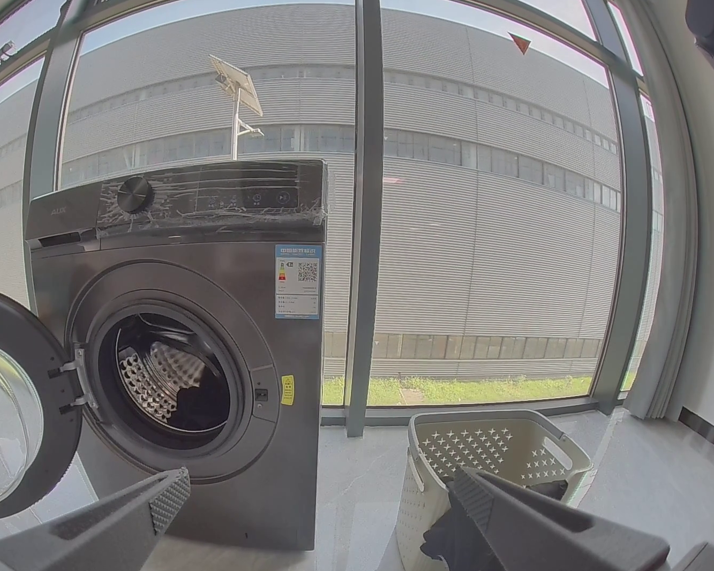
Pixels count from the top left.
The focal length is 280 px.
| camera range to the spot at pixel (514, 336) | 1216 millimeters |
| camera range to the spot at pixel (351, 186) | 1030 millimeters |
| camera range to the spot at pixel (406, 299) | 1117 millimeters |
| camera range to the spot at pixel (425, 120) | 1026 millimeters |
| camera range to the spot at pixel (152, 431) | 438 millimeters |
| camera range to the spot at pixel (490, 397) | 1241 millimeters |
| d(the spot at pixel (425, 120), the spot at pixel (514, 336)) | 994 millimeters |
